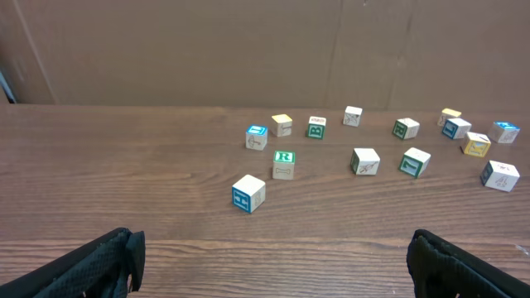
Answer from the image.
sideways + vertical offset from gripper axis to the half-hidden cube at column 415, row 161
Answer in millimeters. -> 223 millimeters to the right, 120 millimeters down
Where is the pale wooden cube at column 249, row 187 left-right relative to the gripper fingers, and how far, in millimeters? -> 19 millimeters to the left
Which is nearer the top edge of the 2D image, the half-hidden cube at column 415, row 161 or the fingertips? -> the half-hidden cube at column 415, row 161
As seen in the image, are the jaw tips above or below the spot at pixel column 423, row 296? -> above
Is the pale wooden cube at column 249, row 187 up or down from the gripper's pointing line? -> down
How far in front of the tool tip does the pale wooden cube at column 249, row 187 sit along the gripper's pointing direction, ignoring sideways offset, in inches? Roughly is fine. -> 8 inches
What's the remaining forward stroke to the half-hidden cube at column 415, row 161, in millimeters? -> 280 millimeters
